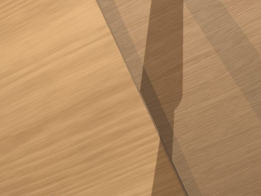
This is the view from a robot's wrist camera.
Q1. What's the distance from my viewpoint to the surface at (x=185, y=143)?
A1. ~88.8 cm.

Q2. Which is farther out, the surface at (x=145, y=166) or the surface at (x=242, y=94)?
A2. The surface at (x=242, y=94).

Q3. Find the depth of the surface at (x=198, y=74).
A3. ~83.8 cm.

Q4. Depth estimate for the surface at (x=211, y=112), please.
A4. ~86.1 cm.

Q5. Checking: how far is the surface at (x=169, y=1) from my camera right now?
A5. ~79.9 cm.

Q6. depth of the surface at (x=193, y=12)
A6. ~80.2 cm.

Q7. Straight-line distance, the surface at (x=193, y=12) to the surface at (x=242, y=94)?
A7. ~35.0 cm.

